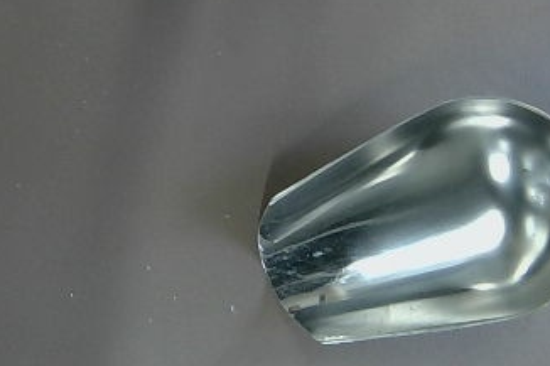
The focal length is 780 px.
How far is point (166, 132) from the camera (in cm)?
36.9
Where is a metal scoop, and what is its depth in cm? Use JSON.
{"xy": [439, 243], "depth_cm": 35.0}
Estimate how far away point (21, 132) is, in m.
0.366
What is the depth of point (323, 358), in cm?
36.8
